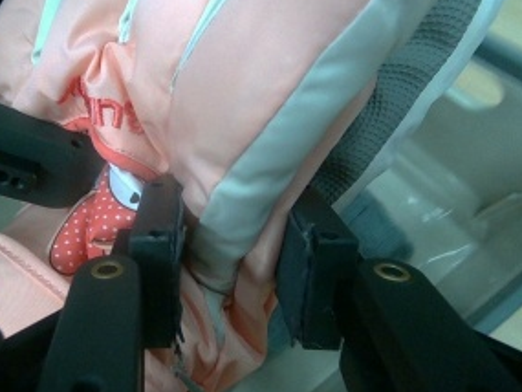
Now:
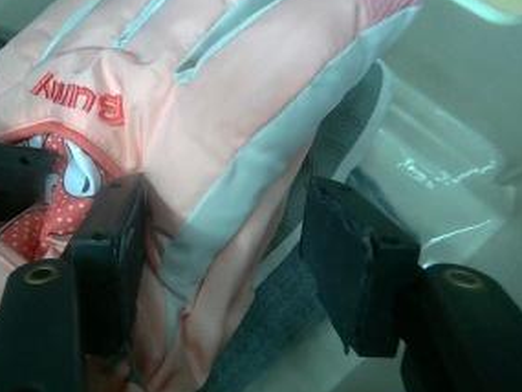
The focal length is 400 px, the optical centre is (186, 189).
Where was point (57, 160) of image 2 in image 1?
moved
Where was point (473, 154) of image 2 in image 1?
[458, 197]
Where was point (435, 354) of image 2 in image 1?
on the gripper
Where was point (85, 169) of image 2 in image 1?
moved
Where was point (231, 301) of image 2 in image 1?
moved
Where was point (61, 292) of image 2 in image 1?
on the gripper
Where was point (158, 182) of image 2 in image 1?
moved
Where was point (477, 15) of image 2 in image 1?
[457, 102]
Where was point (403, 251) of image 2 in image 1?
on the gripper
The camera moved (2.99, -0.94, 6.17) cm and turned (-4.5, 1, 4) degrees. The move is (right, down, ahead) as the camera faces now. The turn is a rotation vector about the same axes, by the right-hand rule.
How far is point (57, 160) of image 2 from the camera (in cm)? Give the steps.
In image 1: it moved, so can't triangulate
Depth ≈ 9.6 cm
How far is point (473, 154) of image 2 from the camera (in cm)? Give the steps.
In image 1: (458, 197)
Lens distortion: small
Without the rotation = (458, 197) rotated by (4.5, -1, -4) degrees = (448, 147)
Shift in x = 448 − 473 = -25 px
Pixels from centre = 448 − 186 = 262 px
Depth = (focal length × move right − pixels from centre × move ahead) ÷ shift = (400 × 2.99 − 262 × 6.17) ÷ (-25) = (1196 − 1616.54) ÷ (-25) = -420.54 ÷ (-25) = 16.8 cm
